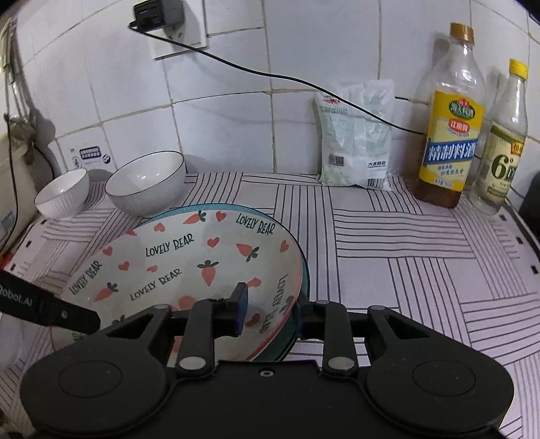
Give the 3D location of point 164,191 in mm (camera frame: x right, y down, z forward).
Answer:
(-123, -51, 284)

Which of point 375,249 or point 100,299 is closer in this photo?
point 100,299

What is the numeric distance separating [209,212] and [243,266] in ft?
0.21

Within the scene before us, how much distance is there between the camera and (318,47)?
25.4 cm

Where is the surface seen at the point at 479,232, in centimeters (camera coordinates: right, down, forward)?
(29.2, -0.2, 25.5)

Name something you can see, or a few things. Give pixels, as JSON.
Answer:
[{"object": "teal-rimmed plate", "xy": [300, 270]}]

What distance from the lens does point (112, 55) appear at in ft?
0.86

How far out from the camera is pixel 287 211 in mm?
309

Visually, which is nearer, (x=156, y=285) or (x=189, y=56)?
(x=156, y=285)

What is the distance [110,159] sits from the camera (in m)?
0.40

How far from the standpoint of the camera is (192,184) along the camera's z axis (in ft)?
1.22

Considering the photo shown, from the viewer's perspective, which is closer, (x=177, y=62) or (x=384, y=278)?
(x=384, y=278)

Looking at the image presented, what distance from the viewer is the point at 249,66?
282mm

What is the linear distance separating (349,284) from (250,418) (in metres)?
0.20

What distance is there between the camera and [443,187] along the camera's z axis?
27.9 centimetres

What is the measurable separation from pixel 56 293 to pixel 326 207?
365mm

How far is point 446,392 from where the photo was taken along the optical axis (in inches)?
1.50

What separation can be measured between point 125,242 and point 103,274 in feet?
0.12
